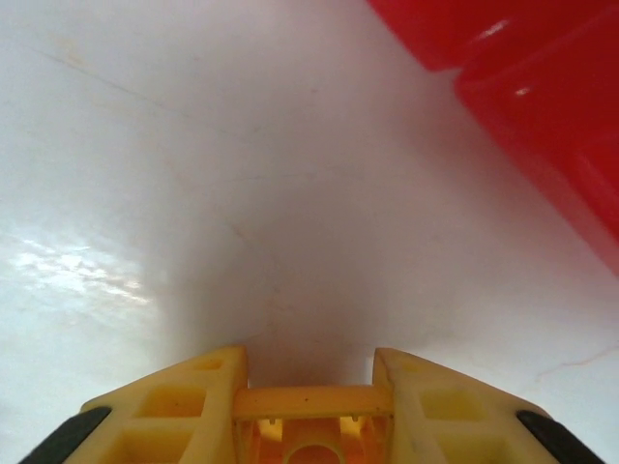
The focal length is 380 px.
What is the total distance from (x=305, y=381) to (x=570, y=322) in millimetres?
79

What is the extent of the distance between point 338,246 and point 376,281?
0.55 inches

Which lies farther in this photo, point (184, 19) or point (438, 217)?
point (438, 217)

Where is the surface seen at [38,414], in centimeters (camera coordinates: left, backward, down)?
(6.6, -9.2, 4.5)

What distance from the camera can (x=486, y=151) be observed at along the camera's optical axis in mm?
89

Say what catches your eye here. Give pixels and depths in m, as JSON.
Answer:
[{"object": "yellow-orange brick", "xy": [309, 401], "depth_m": 0.076}]

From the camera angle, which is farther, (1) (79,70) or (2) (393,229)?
(2) (393,229)

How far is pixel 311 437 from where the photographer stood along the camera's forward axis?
0.255 ft

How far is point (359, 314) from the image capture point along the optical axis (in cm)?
9.8

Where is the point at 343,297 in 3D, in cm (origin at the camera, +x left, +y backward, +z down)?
(-0.9, -9.5, 1.6)

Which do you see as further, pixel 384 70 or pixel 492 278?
pixel 492 278

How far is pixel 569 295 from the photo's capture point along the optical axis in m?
0.107

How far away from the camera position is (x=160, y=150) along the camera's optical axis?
0.253ft

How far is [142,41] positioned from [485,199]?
0.082 meters

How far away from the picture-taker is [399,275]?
96mm

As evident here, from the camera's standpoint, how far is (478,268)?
99mm

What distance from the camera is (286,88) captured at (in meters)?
0.077

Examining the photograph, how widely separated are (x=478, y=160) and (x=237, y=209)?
5.7cm
